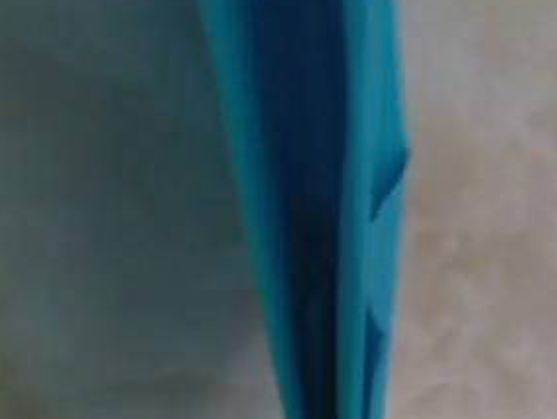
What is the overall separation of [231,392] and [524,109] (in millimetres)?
90

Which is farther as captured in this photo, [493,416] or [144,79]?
[493,416]

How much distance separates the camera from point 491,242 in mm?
165

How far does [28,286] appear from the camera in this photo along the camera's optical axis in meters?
0.102

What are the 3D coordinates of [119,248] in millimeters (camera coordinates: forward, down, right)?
(110, 6, -22)

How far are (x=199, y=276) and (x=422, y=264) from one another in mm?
52

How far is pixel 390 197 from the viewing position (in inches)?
5.62

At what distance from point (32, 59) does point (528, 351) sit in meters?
0.134

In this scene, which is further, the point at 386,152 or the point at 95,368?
the point at 386,152

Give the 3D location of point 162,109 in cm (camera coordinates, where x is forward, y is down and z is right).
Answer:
(11.1, -1.4, -1.6)

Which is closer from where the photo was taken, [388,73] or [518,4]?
[388,73]

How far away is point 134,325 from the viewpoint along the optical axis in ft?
0.369

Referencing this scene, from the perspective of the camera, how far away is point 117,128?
0.352 ft

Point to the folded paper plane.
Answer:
[304,140]

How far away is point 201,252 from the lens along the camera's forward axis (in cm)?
11.8

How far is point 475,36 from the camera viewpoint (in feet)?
0.502

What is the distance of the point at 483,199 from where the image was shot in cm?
16.2

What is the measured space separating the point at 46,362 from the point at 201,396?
27 millimetres
